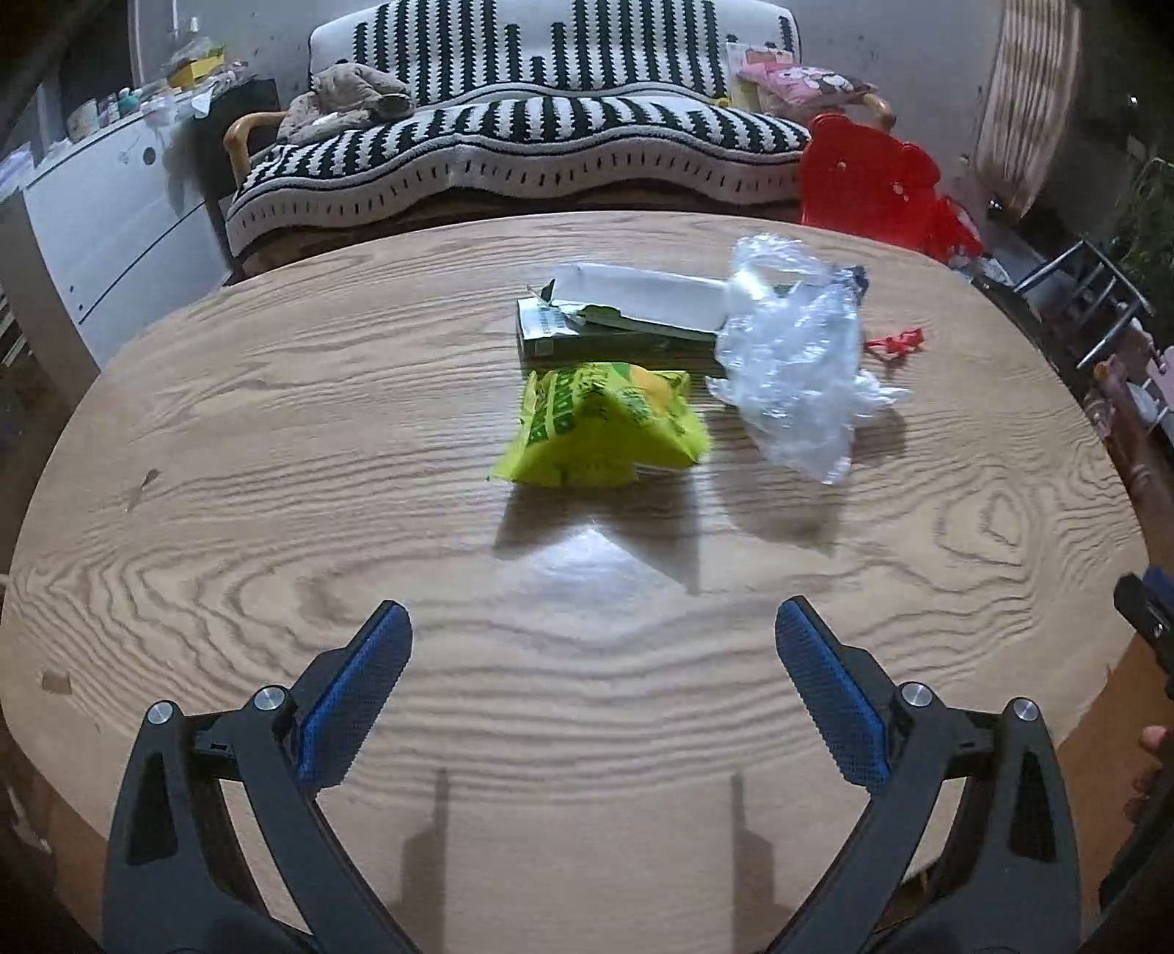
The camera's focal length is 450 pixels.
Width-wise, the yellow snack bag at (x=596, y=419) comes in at 5 centimetres.
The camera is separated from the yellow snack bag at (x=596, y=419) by 18 centimetres.
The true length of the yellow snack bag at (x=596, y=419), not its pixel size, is 8 centimetres.
